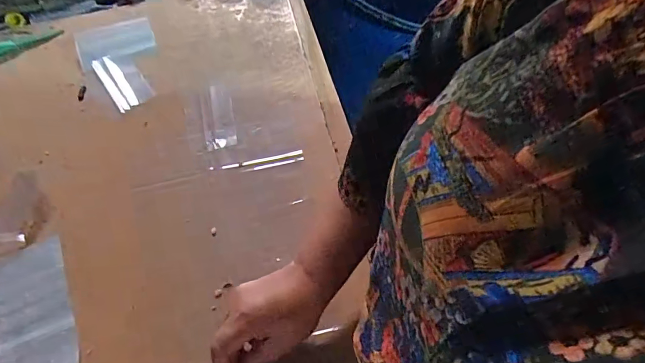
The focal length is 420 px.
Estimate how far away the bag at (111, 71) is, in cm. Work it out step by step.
Endpoints: (122, 21), (121, 114)
Actual span ≈ 13.6 cm
Span in pixels = √((122 − 121)² + (114 − 21)²) = 93 px
Distance from the camera = focal length × actual span ÷ span in pixels = 420 × 13.6 ÷ 93 = 61.4 cm
